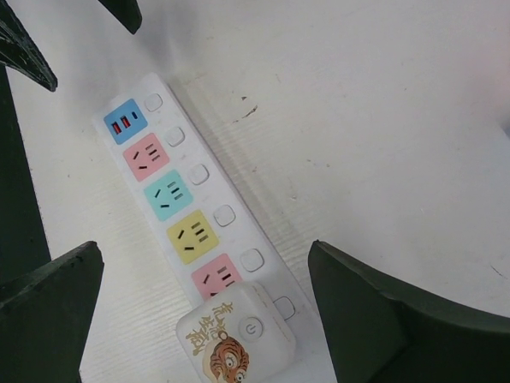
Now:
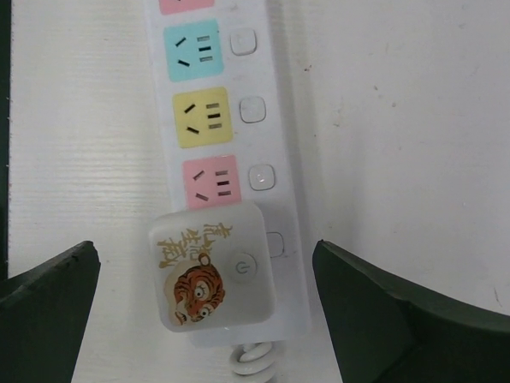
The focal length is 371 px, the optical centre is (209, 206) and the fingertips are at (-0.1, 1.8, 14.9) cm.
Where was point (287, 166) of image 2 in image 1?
[267, 244]
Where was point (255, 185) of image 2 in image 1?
[249, 268]
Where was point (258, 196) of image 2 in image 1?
[256, 275]
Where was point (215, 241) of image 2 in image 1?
[225, 317]
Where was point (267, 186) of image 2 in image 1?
[259, 264]
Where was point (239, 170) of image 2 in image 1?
[233, 262]
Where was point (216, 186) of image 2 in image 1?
[222, 281]
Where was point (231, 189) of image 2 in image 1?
[234, 279]
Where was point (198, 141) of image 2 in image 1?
[196, 254]
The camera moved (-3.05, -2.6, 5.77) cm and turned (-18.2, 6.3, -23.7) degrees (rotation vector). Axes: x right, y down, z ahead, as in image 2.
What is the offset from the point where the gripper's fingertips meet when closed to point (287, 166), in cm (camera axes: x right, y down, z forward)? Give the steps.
In image 1: (267, 244)
Lens distortion: small
Without the rotation = (267, 244) rotated by (18.2, -6.3, 23.7) degrees = (231, 140)
Parallax in x = 231 - 287 = -56 px
Pixels from centre = 231 - 209 = 22 px
Depth = (focal length · move right - pixels from centre · move ahead) / parallax = (371 · (-3.05) - 22 · 5.77) / (-56) = (-1131.55 - 126.94) / (-56) = -1258.49 / (-56) = 22.5 cm
Right of the camera = (x - centre x) · depth / focal length = (287 - 209) · 22.5 / 371 = 4.7 cm
Down from the camera = (y - centre y) · depth / focal length = (166 - 206) · 22.5 / 371 = -2.4 cm
Offset = (right, down, depth) - fingertips = (4.7, -2.4, 22.5) - (-0.1, 1.8, 14.9) = (4.8, -4.2, 7.6) cm
If I closed now, would that point be between the fingertips? no
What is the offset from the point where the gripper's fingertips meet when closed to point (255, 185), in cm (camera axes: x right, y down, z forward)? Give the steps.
In image 1: (249, 268)
Lens distortion: small
Without the rotation = (249, 268) rotated by (18.2, -6.3, 23.7) degrees = (205, 155)
Parallax in x = 205 - 255 = -50 px
Pixels from centre = 205 - 209 = -4 px
Depth = (focal length · move right - pixels from centre · move ahead) / parallax = (371 · (-3.05) - (-4) · 5.77) / (-50) = (-1131.55 - (-23.08)) / (-50) = -1108.47 / (-50) = 22.2 cm
Right of the camera = (x - centre x) · depth / focal length = (255 - 209) · 22.2 / 371 = 2.8 cm
Down from the camera = (y - centre y) · depth / focal length = (185 - 206) · 22.2 / 371 = -1.3 cm
Offset = (right, down, depth) - fingertips = (2.8, -1.3, 22.2) - (-0.1, 1.8, 14.9) = (2.9, -3.1, 7.3) cm
If I closed now, would that point be between the fingertips? no
